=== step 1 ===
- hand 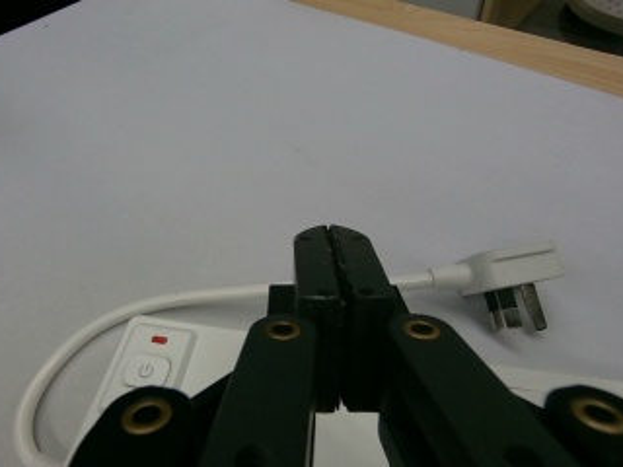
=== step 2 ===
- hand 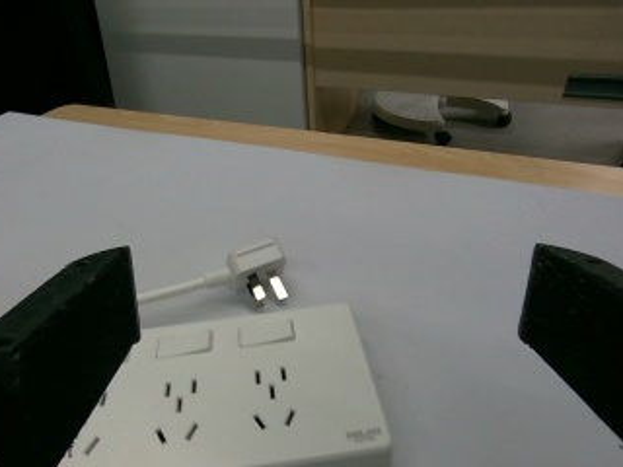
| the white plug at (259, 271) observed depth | 27 centimetres |
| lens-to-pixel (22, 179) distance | 43 centimetres |
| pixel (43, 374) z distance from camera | 6 centimetres |
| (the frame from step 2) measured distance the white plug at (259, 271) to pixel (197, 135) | 33 centimetres |
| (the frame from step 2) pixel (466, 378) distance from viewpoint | 23 centimetres |
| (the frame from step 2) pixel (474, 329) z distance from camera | 26 centimetres |
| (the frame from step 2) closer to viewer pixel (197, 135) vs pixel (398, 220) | pixel (398, 220) |
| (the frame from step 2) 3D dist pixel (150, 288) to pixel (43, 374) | 24 centimetres |
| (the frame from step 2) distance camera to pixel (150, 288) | 29 centimetres |
